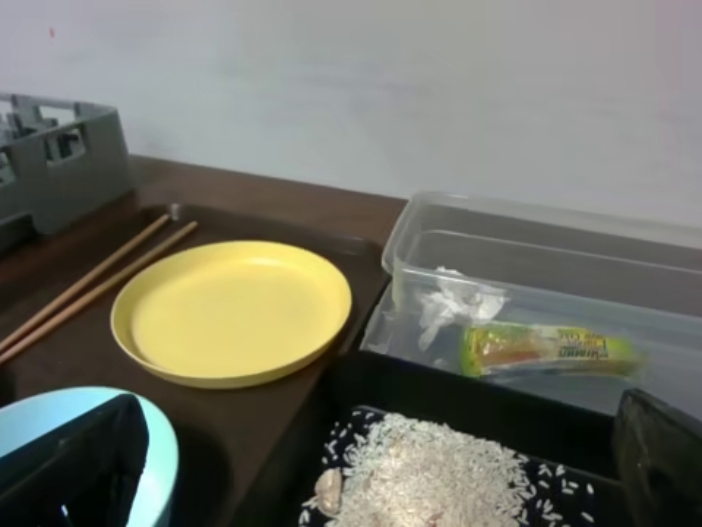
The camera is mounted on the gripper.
From the tips of the fingers, how far forward along the approach axis is the light blue bowl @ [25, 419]?
Answer:
Roughly 11 cm
Work out how far left or right the light blue bowl is from the claw.
Answer:
Left by 18 cm
